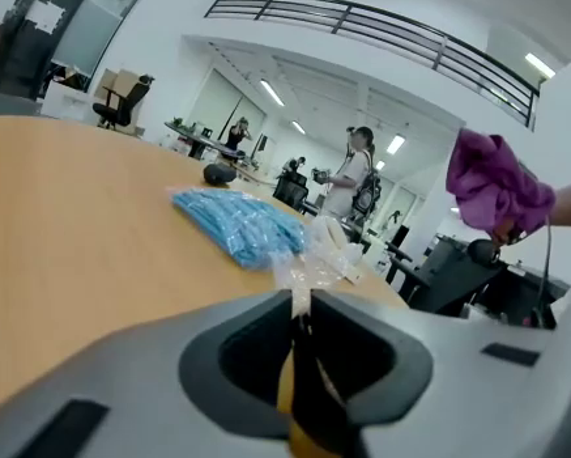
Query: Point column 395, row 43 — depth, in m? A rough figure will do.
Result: 1.66 m.
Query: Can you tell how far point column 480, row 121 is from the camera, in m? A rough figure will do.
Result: 1.40 m.
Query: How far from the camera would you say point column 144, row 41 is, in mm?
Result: 2109 mm.
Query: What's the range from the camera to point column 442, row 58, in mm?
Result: 1481 mm.
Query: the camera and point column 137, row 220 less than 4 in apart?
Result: No.
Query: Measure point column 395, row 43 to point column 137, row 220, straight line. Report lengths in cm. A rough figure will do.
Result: 321 cm.
